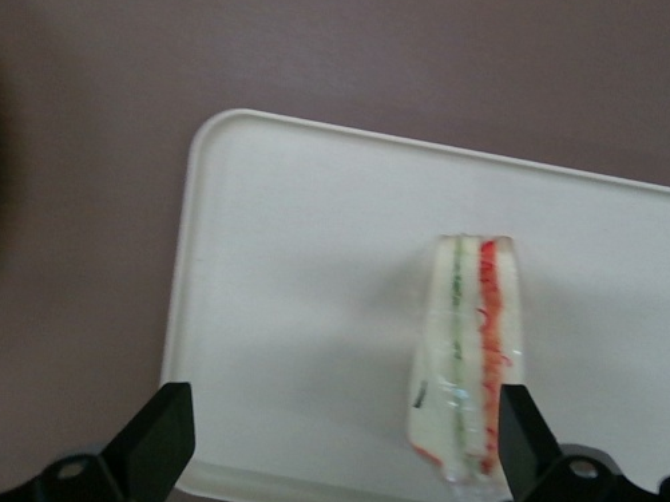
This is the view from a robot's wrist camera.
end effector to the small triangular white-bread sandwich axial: 15cm.
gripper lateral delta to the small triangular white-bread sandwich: 6cm right.
